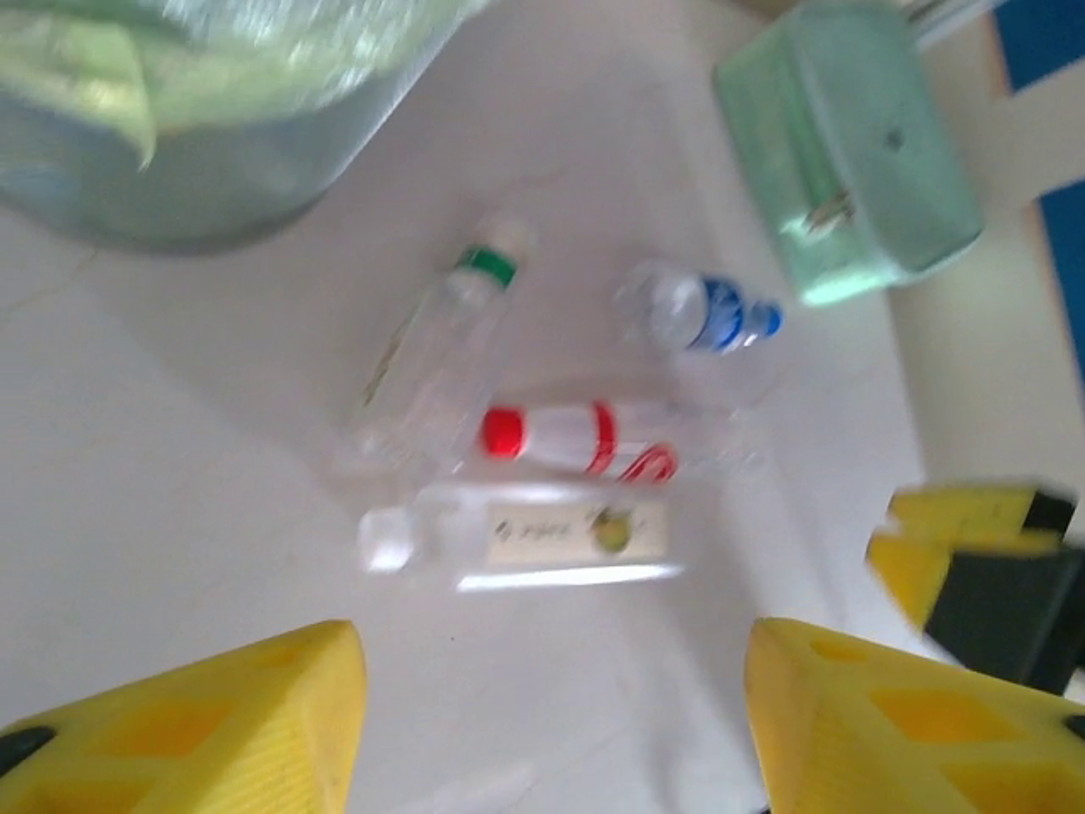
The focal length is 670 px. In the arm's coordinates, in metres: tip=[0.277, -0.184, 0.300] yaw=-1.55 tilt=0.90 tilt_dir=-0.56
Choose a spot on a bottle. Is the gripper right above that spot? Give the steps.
Bottle: at (672, 306)
Spot straight below the gripper: (226, 609)
Offset right in the picture ~ 0.255 m
Offset up in the picture ~ 0.195 m
Picture right, in the arm's axes = (cos(yaw), sin(yaw)) = (cos(-1.55), sin(-1.55)) = (0.021, -1.000)
Picture up, in the arm's axes = (-sin(yaw), cos(yaw)) = (1.000, 0.021)
Move = offset right * picture right + offset up * picture up = 0.255 * (0.021, -1.000) + 0.195 * (1.000, 0.021) = (0.200, -0.251) m
Goal = tip + move = (0.277, -0.184) + (0.200, -0.251) = (0.477, -0.435) m
Distance to move = sqrt(0.200**2 + (-0.251)**2) = 0.321 m
Lined up (within 0.02 m)? 0.321 >= 0.02, so no
